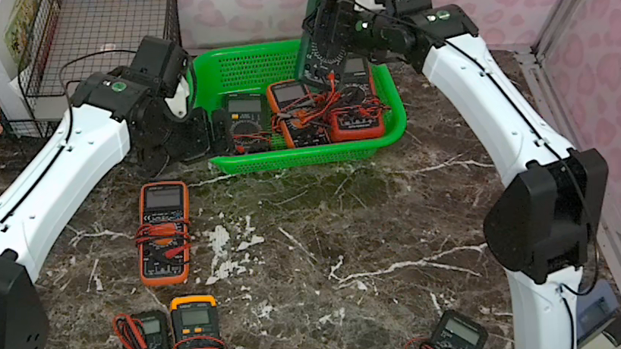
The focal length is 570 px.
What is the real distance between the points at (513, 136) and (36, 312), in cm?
47.7
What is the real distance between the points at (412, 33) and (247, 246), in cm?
46.8
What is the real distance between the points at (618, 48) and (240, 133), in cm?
71.6
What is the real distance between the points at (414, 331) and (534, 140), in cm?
42.6
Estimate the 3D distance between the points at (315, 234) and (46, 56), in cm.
56.3
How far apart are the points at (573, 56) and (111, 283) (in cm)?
101.6
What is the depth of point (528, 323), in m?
0.622
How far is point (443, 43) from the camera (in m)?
0.650
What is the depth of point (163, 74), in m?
0.678
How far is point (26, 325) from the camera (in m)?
0.467
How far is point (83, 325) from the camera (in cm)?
86.8
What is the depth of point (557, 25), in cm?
119.7
